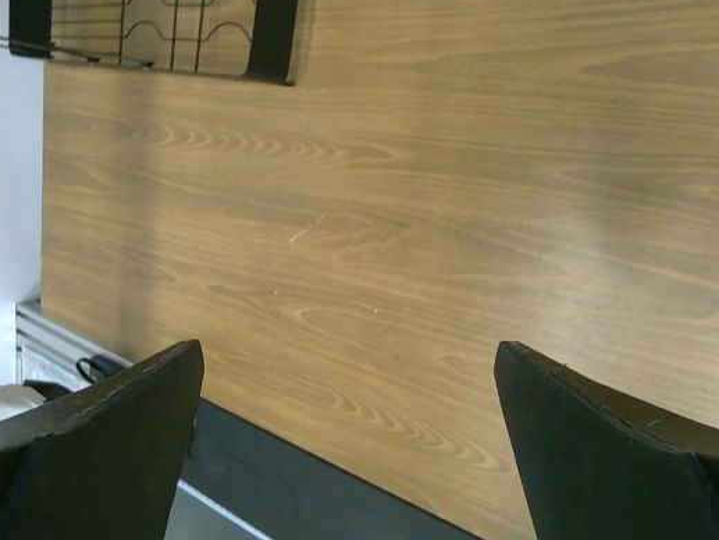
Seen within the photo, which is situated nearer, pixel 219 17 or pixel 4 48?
pixel 219 17

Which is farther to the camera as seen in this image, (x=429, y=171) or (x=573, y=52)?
(x=429, y=171)

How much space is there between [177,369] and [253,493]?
54.3 centimetres

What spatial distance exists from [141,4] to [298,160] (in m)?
0.26

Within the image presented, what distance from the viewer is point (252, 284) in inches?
22.68

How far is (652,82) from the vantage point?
1.187 ft

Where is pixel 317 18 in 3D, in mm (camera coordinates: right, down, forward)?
(-38, -230, 490)

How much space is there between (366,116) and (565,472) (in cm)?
41.3

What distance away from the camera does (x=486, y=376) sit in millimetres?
453

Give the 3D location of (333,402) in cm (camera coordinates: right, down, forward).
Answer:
(-2.6, 13.1, 54.0)

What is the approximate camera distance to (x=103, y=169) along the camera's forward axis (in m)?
0.69

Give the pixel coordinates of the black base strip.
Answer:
(358, 503)

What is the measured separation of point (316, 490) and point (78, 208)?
48.7 cm

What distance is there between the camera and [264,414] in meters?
0.59

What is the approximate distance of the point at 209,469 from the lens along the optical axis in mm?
648

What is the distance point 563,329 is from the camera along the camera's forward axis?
41.5 centimetres

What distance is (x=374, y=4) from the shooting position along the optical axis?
18.08 inches

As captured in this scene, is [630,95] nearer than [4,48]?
Yes
